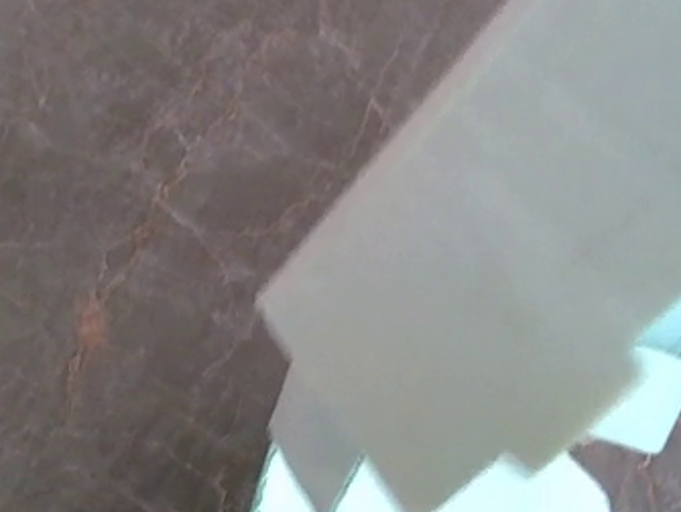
Measured in 3D, the distance from the paper box at pixel (602, 177) to the point at (425, 163) is 2.1 centimeters.
Checking the point at (393, 352) against the point at (598, 468), the farther from the camera turns out to be the point at (598, 468).
Measured from the camera, the paper box at pixel (602, 177) is 9.3 centimeters away.
The point at (346, 269) is at a depth of 10.8 centimeters.
Relative to the camera, the point at (629, 484) is deeper than the point at (425, 163) by 29.2 centimeters.
The actual distance between the point at (393, 352) and the point at (76, 124) is close to 24.2 centimeters.
